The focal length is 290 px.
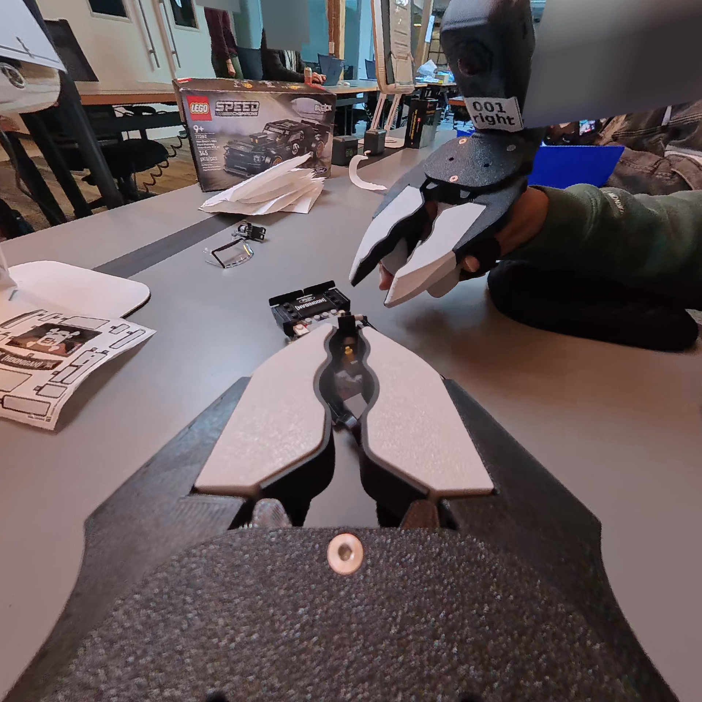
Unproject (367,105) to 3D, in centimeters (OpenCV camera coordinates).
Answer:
(20.2, -298.0, 356.9)

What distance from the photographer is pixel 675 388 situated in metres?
0.24

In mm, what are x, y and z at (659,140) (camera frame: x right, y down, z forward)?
(702, -478, 670)

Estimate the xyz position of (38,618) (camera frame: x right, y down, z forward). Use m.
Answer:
(-0.132, 0.113, 0.124)

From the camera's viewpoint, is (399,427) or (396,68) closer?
(399,427)

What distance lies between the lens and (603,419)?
0.21m

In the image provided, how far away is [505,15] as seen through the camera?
147mm

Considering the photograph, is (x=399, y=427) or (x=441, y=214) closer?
(x=399, y=427)

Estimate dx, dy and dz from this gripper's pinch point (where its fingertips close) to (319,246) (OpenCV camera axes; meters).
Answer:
(-0.042, -0.132, 0.254)

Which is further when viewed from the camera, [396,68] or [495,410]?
[396,68]

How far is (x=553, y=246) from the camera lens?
0.908 feet

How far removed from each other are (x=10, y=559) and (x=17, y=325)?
0.18 metres

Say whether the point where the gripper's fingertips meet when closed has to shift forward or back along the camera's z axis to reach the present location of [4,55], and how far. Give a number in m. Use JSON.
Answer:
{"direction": "forward", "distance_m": 0.043}

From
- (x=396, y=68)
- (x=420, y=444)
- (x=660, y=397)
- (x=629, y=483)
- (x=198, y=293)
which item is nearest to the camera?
(x=420, y=444)

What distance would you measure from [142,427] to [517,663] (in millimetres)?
218

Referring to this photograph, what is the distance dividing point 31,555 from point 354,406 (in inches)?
6.79

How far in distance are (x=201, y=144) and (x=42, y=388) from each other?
466mm

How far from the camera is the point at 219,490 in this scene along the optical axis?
0.205 feet

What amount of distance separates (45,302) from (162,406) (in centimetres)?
18.6

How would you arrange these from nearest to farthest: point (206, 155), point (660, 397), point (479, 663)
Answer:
1. point (479, 663)
2. point (660, 397)
3. point (206, 155)

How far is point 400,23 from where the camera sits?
93.1 cm

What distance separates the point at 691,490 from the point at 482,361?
0.14 metres

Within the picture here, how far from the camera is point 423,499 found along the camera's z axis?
0.06 m

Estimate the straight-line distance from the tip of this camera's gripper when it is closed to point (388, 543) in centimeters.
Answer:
10.2

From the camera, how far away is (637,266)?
28.0 cm

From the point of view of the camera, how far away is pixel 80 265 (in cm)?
32.8

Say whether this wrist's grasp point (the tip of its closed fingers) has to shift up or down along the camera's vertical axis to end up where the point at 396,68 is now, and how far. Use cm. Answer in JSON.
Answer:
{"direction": "up", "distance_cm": 90.6}
